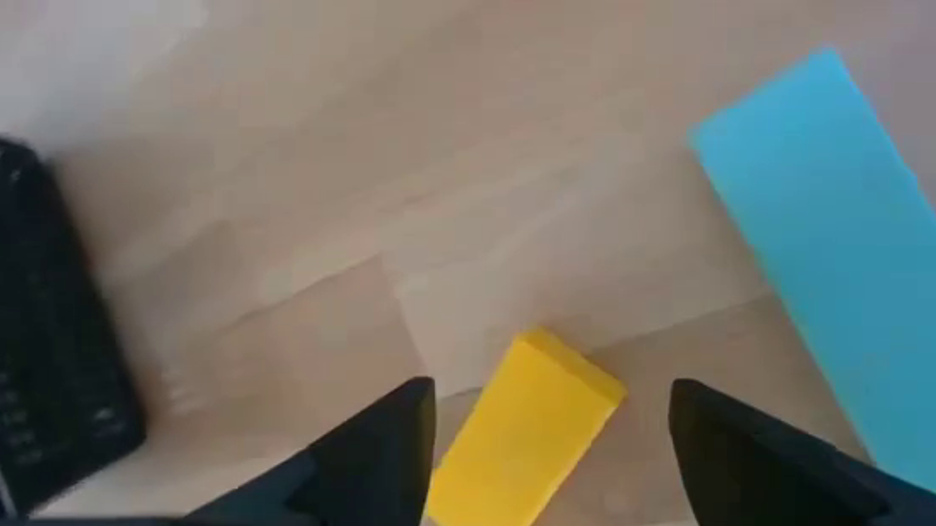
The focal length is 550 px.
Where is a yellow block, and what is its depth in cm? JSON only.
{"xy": [522, 445], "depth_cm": 13.5}
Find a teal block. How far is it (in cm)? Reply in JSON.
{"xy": [855, 279], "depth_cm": 10.6}
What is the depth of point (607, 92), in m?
0.14
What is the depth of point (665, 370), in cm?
13.8
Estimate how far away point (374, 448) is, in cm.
7.1
